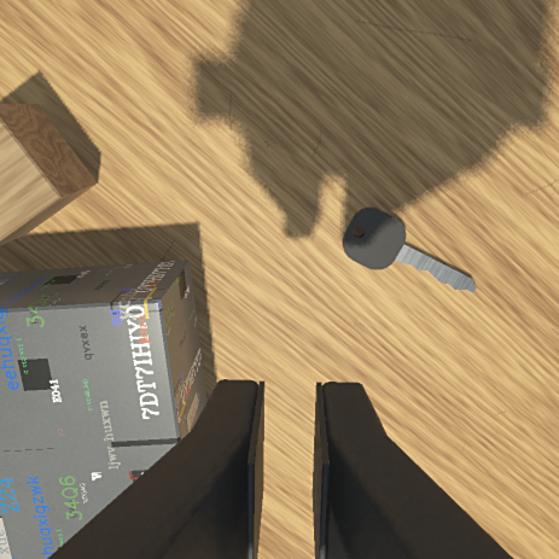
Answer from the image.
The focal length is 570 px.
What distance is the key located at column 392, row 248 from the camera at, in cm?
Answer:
about 18.8 centimetres
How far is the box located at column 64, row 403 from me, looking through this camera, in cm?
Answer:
about 16.5 centimetres
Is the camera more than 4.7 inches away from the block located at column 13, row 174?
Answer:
yes
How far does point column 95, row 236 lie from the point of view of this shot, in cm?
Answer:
about 19.4 centimetres
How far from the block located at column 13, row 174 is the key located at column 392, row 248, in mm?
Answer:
about 115 millimetres
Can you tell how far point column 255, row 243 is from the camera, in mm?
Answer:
about 193 millimetres
